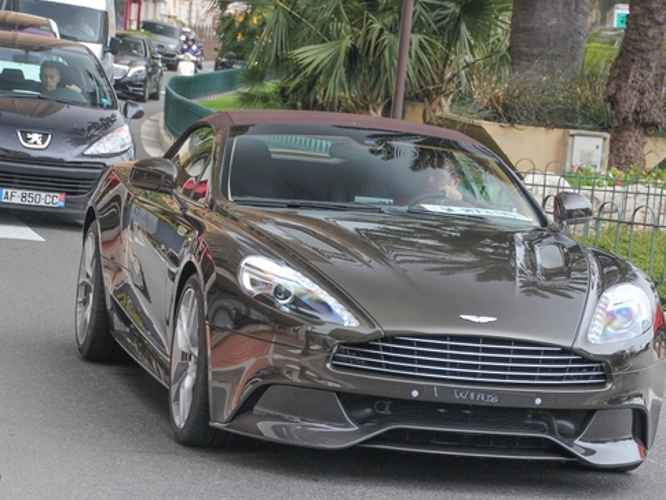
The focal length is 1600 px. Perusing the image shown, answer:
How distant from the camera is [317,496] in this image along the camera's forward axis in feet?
18.3

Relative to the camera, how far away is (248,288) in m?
5.82

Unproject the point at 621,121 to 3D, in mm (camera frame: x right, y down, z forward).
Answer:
(3274, -1453, 18136)

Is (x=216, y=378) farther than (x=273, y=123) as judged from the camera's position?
No

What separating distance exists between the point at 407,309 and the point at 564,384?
0.64 meters

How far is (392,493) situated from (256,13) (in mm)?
18045

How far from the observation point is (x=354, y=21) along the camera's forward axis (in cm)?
2179

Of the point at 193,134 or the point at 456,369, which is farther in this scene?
the point at 193,134

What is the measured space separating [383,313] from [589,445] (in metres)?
0.95

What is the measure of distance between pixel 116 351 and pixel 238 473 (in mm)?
2376

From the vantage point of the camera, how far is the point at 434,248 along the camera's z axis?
6.31 m

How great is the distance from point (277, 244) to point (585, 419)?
4.36 feet

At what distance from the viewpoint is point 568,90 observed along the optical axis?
20071 millimetres

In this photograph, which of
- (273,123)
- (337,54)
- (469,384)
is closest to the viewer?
(469,384)

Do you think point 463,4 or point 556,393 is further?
point 463,4

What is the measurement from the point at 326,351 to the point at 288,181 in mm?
1587

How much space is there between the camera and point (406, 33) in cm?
1329

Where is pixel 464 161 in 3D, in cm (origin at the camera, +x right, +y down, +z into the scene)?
(62, -41, 753)

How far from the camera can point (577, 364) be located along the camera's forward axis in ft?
19.1

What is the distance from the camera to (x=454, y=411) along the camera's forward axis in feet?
18.8

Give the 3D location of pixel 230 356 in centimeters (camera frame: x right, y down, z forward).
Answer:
(-37, 38, 579)

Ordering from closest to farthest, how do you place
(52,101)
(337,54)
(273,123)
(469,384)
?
(469,384) → (273,123) → (52,101) → (337,54)

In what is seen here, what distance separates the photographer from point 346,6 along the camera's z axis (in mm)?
21946
